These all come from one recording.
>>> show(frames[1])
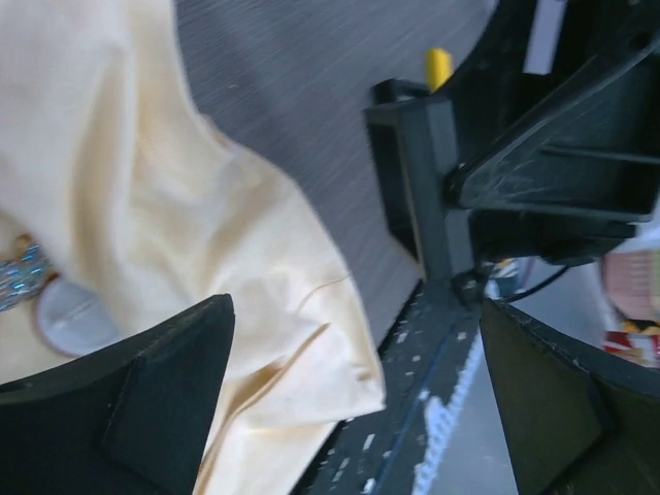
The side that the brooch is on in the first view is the left.
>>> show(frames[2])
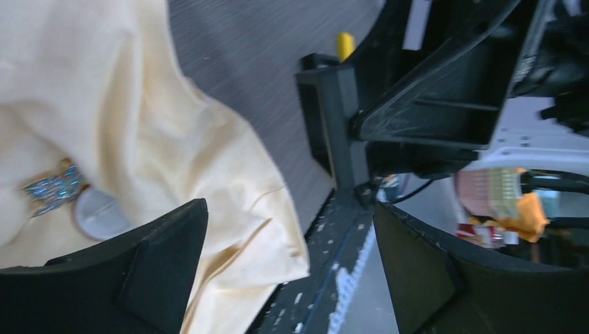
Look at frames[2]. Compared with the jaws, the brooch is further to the left in the image.
